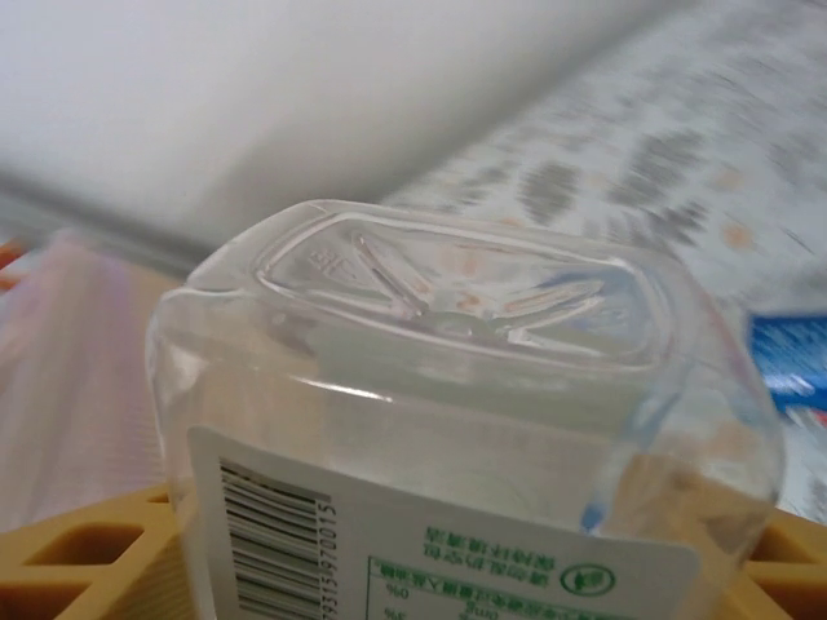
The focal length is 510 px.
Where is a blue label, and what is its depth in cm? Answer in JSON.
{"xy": [788, 345], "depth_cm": 23.9}
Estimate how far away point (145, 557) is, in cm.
6.3
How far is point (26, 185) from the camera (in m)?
0.689
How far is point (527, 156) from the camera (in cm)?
47.4
